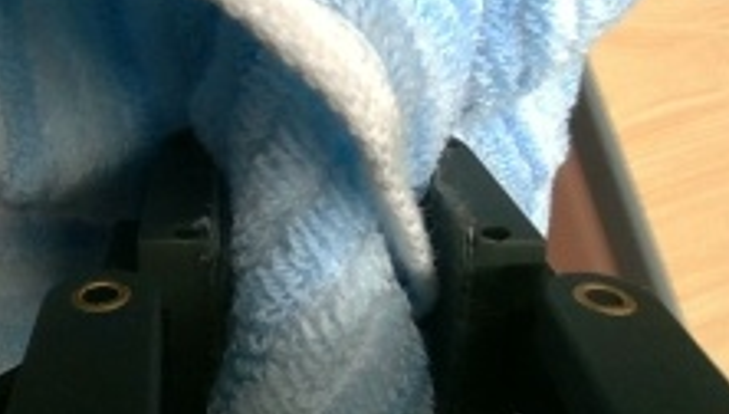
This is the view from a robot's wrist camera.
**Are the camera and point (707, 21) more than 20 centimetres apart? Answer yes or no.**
yes

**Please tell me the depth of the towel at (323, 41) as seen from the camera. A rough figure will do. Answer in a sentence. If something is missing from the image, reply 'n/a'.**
Its depth is about 7 centimetres.

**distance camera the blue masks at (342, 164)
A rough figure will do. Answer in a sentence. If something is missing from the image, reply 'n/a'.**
n/a

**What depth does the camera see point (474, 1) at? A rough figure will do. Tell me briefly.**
Around 9 centimetres.

